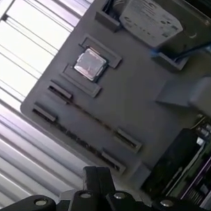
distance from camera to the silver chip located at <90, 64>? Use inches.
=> 14.0
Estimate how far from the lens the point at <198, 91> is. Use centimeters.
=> 24.6
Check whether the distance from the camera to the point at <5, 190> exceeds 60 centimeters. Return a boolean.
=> False
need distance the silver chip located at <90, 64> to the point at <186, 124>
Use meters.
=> 0.153
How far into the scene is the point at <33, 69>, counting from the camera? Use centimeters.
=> 36.6
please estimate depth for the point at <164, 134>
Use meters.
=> 0.382
